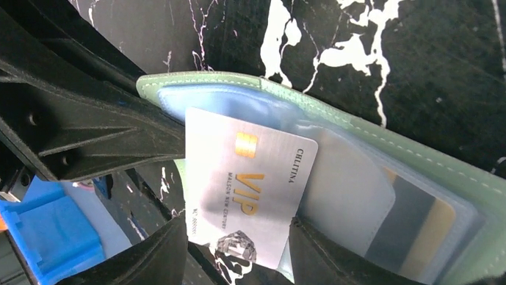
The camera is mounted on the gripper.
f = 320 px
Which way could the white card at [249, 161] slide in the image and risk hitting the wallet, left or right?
right
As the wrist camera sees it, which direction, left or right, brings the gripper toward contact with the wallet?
right
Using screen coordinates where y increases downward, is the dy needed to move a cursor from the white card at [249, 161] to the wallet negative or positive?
positive
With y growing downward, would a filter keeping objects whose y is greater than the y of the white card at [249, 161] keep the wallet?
yes
